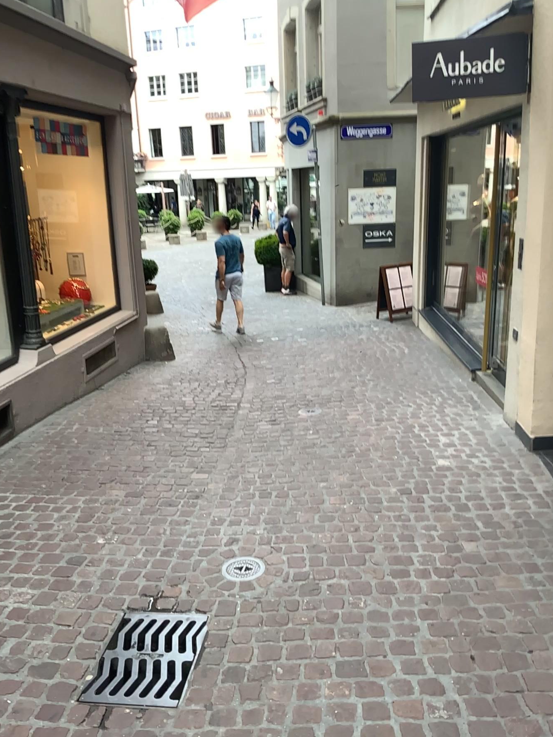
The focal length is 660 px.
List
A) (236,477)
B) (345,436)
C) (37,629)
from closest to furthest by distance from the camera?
(37,629) < (236,477) < (345,436)

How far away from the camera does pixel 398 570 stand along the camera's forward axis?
9.67 feet

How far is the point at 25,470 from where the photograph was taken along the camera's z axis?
4.19 metres

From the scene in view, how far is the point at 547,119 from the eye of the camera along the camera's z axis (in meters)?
3.85

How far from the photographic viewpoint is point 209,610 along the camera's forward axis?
2.75m

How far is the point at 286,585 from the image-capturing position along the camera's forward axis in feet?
9.50

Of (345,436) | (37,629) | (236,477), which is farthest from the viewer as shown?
(345,436)

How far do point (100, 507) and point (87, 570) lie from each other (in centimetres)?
65

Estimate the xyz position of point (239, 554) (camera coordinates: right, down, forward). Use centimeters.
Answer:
(-18, 90, 318)

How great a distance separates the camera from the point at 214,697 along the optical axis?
2.27 m

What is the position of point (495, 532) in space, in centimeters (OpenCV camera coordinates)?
(107, 80, 323)

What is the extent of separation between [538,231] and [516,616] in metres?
2.50

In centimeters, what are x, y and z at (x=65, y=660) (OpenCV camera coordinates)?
(-78, 109, 246)

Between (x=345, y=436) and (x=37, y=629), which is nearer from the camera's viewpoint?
(x=37, y=629)

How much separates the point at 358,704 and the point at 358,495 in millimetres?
1617

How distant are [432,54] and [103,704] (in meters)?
4.15

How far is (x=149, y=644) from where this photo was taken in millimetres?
2551

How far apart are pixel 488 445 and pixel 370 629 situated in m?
2.13

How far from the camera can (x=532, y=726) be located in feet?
6.69

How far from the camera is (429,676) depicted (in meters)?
2.28

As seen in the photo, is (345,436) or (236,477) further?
(345,436)

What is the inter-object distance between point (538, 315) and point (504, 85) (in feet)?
4.93
